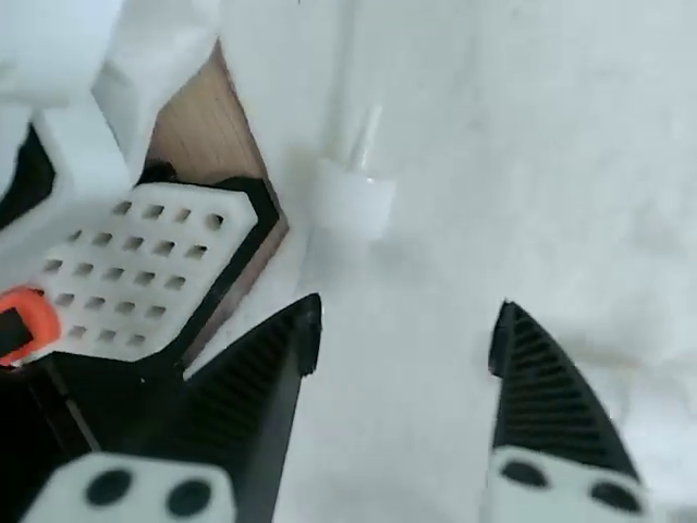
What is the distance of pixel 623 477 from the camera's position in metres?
0.08

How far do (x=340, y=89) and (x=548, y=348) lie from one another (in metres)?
0.09

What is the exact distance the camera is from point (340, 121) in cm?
14.8

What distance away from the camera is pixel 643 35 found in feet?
0.46

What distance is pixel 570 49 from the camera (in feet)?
0.46

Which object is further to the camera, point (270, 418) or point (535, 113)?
point (535, 113)

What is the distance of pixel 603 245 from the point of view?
0.485ft

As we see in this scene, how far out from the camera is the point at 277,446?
10.0cm

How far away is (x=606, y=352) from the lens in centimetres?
15.2

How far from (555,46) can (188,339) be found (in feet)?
0.46

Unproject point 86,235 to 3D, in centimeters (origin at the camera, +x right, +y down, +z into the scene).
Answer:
(-8.3, -0.8, 15.0)

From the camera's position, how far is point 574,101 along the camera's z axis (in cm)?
14.3

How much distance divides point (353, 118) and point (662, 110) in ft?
0.29

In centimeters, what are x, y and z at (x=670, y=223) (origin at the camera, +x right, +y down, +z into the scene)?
(9.2, -1.1, 14.6)

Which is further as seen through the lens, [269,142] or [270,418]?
[269,142]

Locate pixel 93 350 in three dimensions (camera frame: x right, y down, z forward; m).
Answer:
(-0.083, 0.028, 0.154)

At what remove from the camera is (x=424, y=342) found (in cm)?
15.5

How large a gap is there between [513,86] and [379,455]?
0.404ft

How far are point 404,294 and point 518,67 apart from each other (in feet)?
0.24

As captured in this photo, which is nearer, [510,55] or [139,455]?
[139,455]
